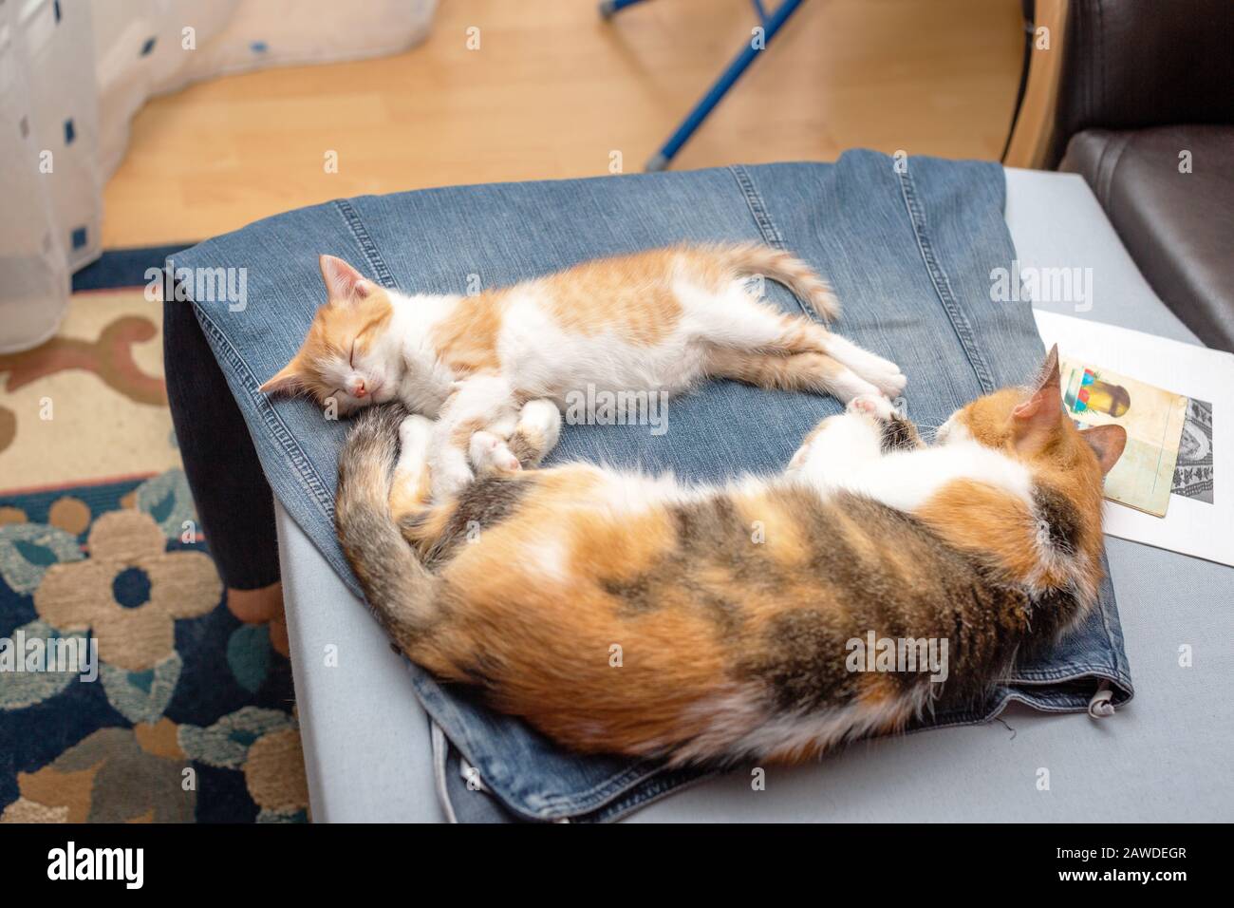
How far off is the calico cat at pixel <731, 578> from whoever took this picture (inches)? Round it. The calico cat at pixel <731, 578> sits about 29 inches away.
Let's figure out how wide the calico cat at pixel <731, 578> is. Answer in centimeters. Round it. 14 centimeters
